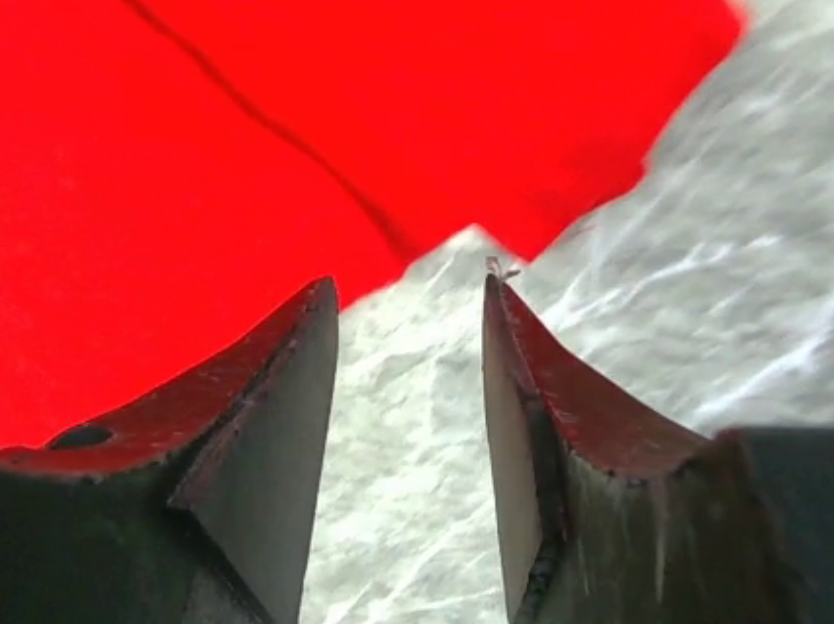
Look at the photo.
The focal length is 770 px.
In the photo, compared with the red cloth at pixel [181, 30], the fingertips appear lower.
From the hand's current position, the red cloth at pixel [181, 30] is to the left.
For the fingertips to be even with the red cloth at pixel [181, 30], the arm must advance 7.9 centimetres.
